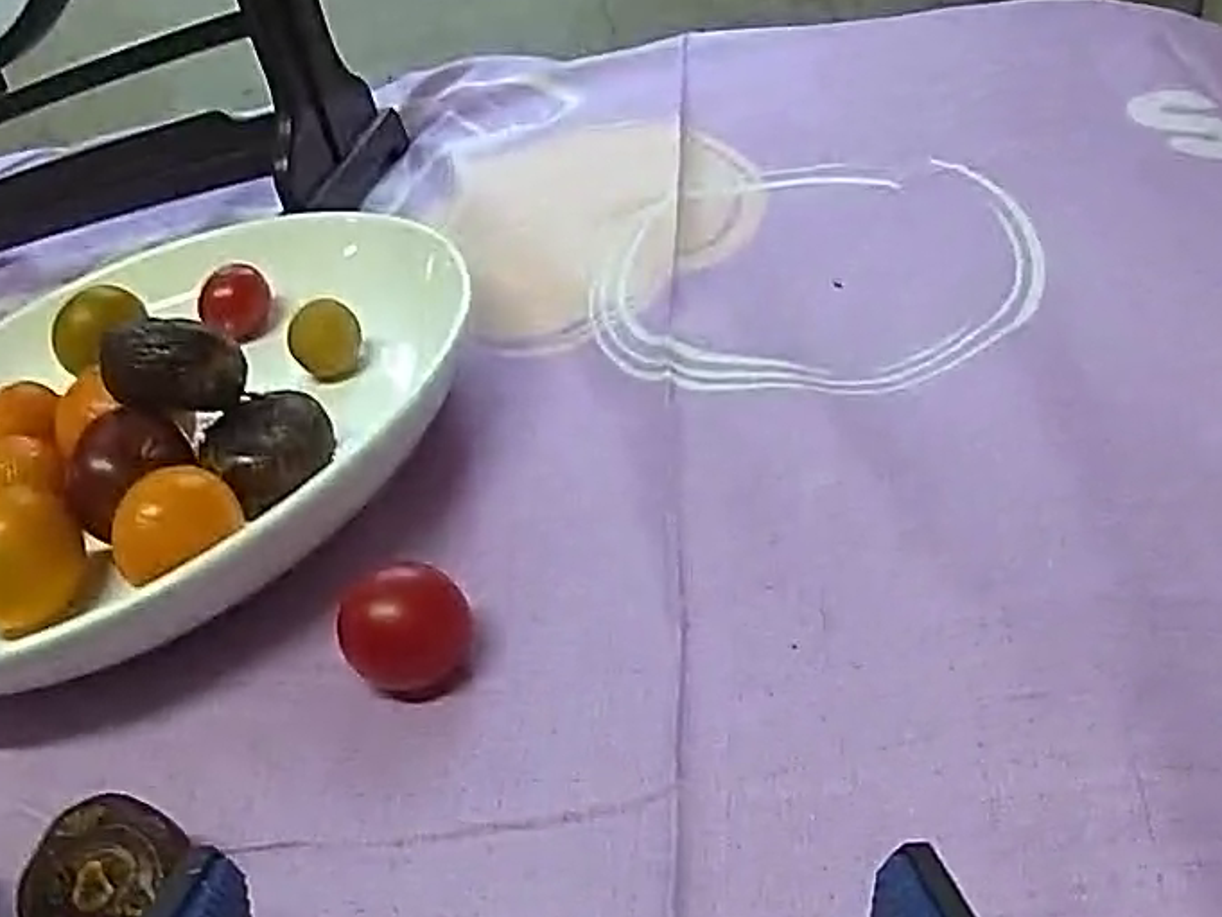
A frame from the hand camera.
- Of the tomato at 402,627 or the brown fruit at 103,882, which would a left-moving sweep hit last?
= the brown fruit
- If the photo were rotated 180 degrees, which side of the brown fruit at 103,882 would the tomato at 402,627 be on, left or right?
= left
